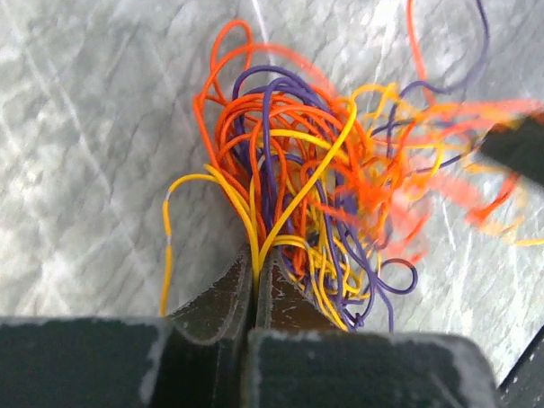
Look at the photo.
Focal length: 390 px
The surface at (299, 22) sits 6 in from the camera.
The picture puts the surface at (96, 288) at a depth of 6 in.
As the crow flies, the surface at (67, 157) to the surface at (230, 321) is 3 in.
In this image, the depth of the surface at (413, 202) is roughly 8 in.
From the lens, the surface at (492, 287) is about 9 in away.
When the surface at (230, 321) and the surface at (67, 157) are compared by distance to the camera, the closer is the surface at (230, 321).
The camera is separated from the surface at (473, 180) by 8 in.
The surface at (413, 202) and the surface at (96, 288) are 6 in apart.
